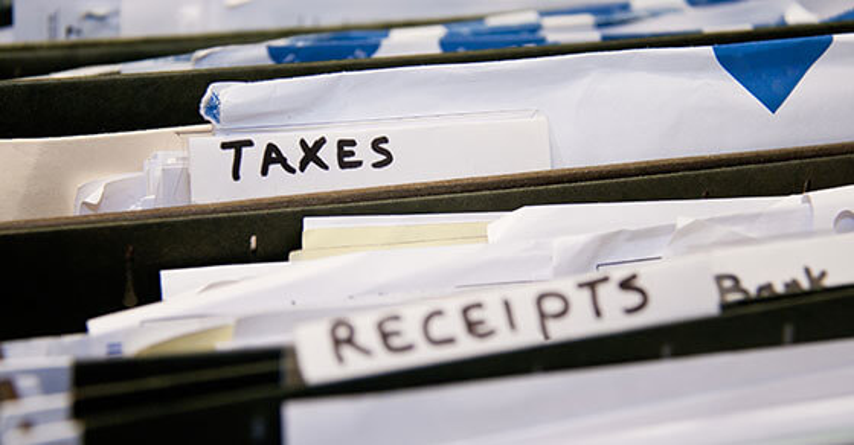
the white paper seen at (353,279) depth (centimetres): 18
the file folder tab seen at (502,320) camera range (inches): 6
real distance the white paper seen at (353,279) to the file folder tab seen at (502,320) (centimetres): 3
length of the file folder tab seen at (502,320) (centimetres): 6
